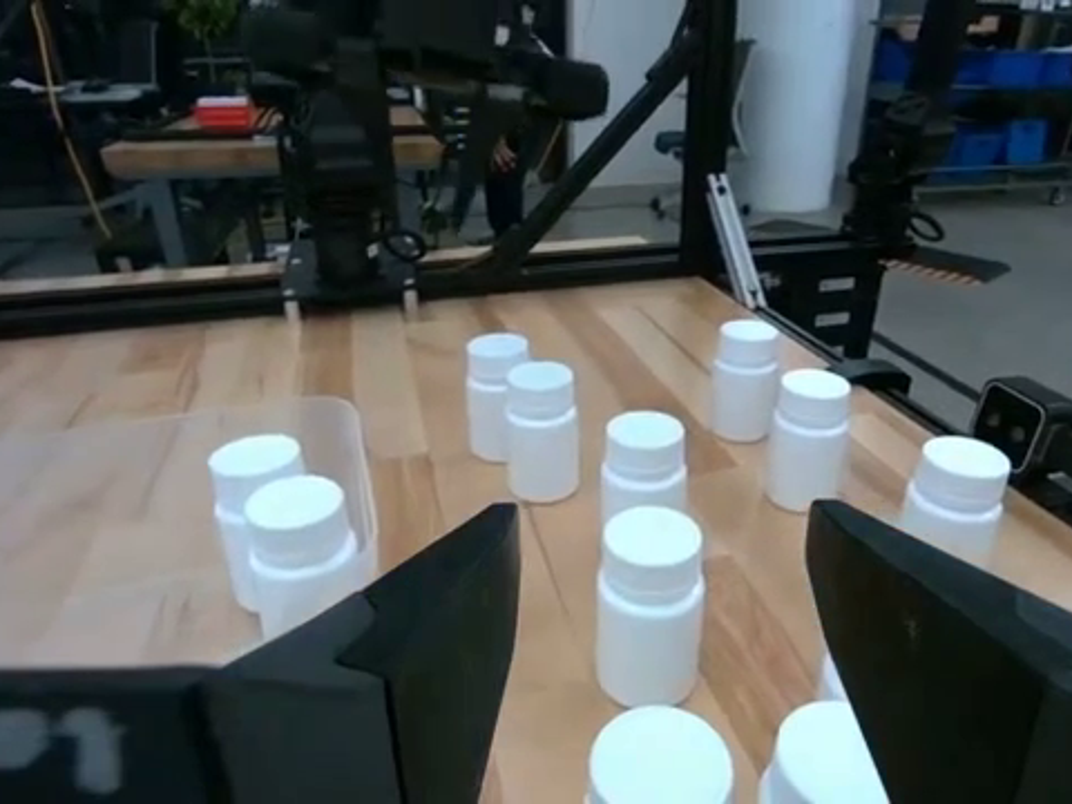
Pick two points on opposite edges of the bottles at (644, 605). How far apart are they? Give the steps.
True size ≈ 3.8 cm
Edge pixels: (596, 604), (701, 608)
Size in the image = √((701 − 596)² + (608 − 604)²) = 105 px
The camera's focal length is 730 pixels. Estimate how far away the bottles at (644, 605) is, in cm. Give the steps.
Depth = focal length × true size ÷ size in the image = 730 × 3.8 ÷ 105 = 26.4 cm
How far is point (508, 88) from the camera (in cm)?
38.6
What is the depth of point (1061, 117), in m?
4.628
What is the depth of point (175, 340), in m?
0.617
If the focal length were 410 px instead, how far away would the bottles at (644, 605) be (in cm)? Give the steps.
Depth = focal length × true size ÷ size in the image = 410 × 3.8 ÷ 105 = 14.8 cm
